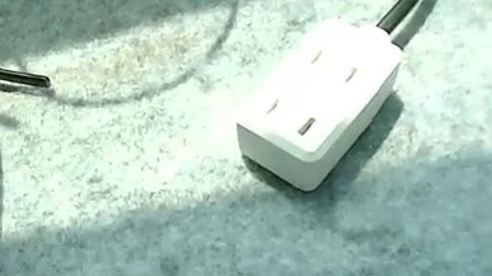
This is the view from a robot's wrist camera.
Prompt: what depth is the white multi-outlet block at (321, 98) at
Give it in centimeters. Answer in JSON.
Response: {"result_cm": 16.5}

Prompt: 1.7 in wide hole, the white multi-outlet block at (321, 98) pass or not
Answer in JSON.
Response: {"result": true}

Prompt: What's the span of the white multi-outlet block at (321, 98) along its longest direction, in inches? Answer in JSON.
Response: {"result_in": 2.2}

